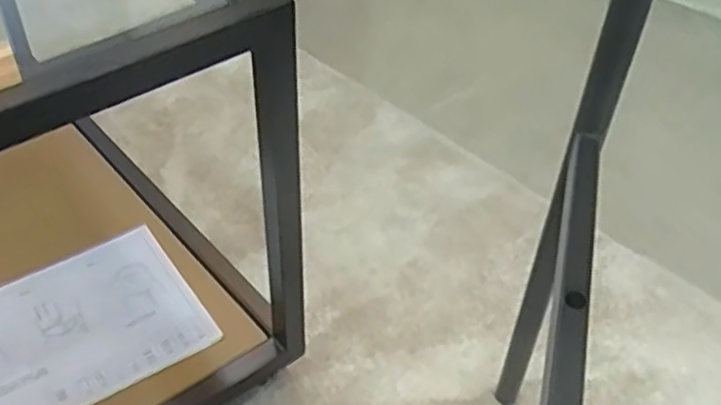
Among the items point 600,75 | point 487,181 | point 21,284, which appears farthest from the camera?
point 487,181

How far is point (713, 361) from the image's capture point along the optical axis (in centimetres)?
82.0

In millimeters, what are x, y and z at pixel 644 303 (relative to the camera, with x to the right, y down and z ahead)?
(321, 116, 872)

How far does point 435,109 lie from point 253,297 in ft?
2.003

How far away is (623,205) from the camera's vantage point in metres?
0.967

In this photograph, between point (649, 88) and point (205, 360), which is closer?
point (205, 360)

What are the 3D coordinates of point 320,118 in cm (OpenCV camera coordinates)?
(-6.5, -13.3, 113.1)

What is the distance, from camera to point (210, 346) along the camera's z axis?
72.5cm

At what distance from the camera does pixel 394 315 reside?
850 millimetres

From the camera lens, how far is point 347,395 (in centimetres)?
77.9

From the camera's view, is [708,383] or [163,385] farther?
[708,383]

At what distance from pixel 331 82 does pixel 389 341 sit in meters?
0.528

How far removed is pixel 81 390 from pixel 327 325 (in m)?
0.289

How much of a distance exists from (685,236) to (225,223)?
586mm

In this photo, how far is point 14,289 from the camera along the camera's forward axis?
30.05 inches

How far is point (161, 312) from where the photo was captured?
0.750 meters

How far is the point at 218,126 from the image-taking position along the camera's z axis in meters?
1.145

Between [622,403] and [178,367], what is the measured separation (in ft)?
1.518

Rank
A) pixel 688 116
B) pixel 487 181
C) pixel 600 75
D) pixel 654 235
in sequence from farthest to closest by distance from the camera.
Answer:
1. pixel 688 116
2. pixel 487 181
3. pixel 654 235
4. pixel 600 75

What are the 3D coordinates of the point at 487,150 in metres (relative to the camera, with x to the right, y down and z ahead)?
(0.193, -0.080, 1.148)

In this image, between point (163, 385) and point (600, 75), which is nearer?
point (600, 75)

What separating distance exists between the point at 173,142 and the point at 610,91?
2.409 ft

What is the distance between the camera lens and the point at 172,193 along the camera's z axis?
39.83 inches
